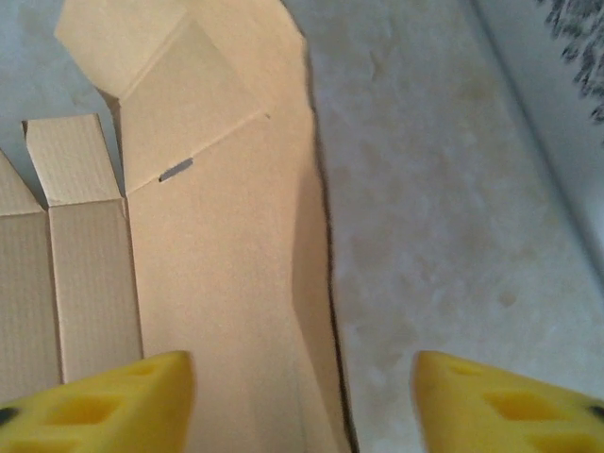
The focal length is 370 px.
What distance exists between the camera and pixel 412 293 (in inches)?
11.35

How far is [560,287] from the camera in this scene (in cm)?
31.8

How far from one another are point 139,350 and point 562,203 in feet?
1.24

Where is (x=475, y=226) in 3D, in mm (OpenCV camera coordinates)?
(146, -3, 312)

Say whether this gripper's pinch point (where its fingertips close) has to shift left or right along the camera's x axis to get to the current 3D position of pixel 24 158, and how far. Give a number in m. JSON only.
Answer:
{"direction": "left", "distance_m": 0.189}

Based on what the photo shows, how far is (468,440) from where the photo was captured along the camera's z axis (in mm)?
66

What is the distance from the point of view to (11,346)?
8.77 inches

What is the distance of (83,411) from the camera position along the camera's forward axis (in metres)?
0.07

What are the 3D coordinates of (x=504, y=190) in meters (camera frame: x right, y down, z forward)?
(0.179, -0.036, 0.326)

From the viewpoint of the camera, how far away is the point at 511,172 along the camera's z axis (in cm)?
33.2

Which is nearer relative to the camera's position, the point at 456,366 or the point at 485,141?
the point at 456,366

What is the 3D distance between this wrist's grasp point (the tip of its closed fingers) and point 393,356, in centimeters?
20.2

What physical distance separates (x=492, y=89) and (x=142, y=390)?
382 mm

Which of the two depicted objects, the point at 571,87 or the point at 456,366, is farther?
the point at 571,87

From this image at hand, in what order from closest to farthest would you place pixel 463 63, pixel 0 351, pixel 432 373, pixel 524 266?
pixel 432 373, pixel 0 351, pixel 524 266, pixel 463 63

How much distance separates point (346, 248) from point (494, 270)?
129mm

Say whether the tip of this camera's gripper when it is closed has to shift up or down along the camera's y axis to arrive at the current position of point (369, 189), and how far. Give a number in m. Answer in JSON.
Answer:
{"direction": "up", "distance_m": 0.069}

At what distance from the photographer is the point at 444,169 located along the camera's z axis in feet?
1.04

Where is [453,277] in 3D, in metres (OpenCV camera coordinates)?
(0.122, 0.038, 0.298)

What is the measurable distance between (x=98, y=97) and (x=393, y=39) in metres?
0.25

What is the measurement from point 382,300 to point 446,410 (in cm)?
21.0

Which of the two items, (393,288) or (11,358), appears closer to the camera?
(11,358)

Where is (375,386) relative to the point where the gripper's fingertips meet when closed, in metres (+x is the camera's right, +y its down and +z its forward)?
(0.052, 0.078, 0.175)

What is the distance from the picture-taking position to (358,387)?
0.27 metres

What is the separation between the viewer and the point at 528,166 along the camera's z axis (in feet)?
1.11

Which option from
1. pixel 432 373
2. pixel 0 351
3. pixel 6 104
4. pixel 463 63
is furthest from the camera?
pixel 463 63

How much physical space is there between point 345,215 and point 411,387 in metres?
0.14
